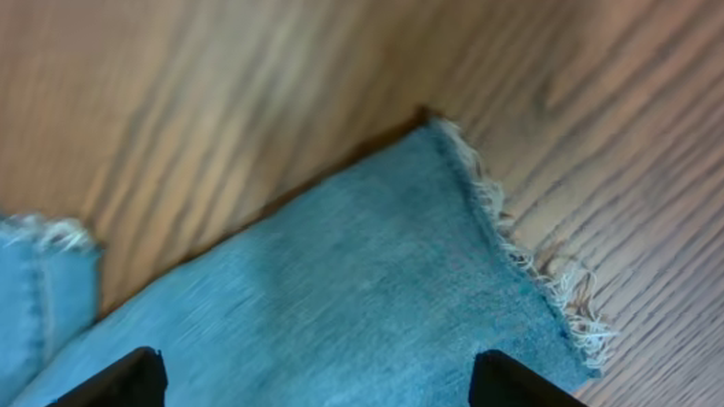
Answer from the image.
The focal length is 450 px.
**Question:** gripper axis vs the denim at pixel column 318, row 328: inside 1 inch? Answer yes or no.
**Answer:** no

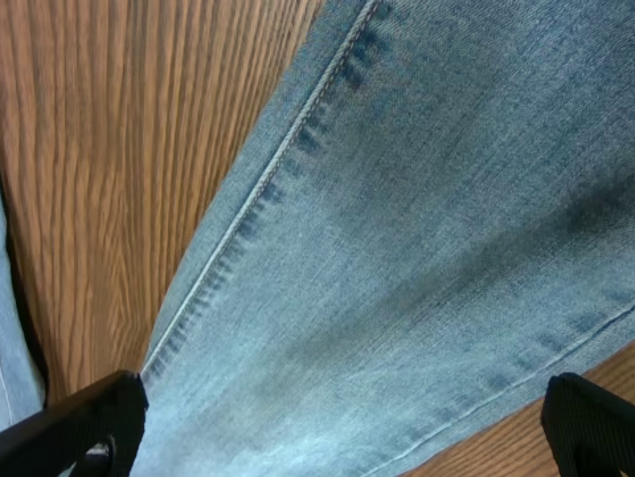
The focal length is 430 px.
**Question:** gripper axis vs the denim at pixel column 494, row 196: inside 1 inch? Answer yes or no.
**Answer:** no

